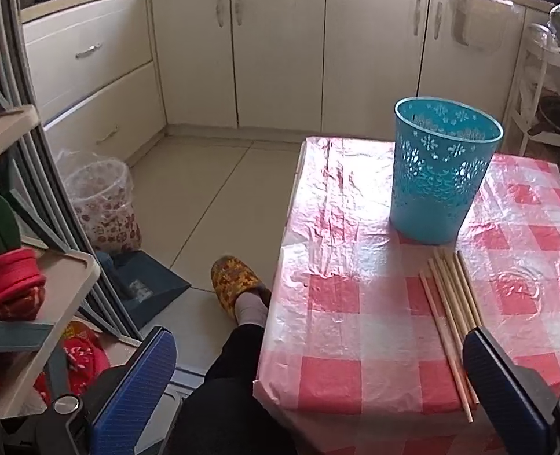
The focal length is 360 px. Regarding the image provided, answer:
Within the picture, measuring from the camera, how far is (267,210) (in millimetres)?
1207

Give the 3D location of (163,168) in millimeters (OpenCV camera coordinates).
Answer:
(-492, -247, 1431)

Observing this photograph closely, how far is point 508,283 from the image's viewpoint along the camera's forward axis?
14.47 inches

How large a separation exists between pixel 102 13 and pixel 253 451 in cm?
135.0

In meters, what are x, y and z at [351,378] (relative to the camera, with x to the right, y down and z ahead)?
(0.062, 0.136, 0.295)

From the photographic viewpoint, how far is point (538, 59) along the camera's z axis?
0.833m

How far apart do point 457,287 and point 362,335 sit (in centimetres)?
13.5

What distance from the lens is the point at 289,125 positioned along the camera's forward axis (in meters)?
1.470

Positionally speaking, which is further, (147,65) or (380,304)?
(147,65)

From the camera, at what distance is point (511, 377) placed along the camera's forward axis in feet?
0.241

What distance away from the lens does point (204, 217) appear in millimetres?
1192

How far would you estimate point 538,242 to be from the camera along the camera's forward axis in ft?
1.368

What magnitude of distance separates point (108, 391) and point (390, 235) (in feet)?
1.358

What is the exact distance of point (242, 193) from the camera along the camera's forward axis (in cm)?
128.3

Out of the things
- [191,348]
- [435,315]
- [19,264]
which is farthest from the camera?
[191,348]

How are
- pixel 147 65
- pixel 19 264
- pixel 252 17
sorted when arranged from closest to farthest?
pixel 19 264
pixel 252 17
pixel 147 65

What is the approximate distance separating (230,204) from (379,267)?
889 millimetres

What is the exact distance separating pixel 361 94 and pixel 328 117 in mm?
171

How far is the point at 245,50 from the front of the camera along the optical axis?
1.290m

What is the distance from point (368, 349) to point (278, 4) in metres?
1.256

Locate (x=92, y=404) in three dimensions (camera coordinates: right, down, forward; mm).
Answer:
(-48, 43, 72)

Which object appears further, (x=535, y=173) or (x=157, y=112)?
(x=157, y=112)
